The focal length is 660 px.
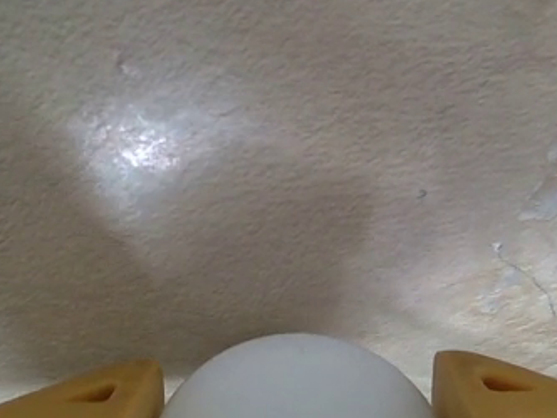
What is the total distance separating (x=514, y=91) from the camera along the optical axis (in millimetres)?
83

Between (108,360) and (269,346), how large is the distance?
0.03 m

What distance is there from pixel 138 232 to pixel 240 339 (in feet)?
0.09

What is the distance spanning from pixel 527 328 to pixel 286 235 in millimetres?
58

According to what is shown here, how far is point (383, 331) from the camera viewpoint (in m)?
0.11

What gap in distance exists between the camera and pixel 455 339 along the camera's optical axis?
0.12m

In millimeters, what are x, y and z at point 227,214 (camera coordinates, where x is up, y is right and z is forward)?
(-1, -7, 84)

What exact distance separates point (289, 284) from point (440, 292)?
0.03 meters

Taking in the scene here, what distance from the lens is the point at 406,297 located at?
0.11 meters

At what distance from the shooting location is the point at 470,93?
82mm

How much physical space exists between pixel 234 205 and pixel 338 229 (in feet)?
0.05

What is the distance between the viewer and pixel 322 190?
8.6 cm

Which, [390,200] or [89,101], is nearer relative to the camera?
[89,101]

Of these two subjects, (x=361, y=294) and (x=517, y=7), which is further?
(x=361, y=294)

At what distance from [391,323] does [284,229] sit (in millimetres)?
32

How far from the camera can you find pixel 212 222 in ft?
0.28

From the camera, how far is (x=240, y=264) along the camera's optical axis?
0.298 ft

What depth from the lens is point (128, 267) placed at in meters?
0.09

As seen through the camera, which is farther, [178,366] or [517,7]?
[178,366]

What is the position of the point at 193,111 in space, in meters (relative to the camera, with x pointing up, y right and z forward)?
(0.011, -0.009, 0.073)

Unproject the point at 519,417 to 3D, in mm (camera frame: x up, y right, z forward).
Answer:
(-22, 26, 72)
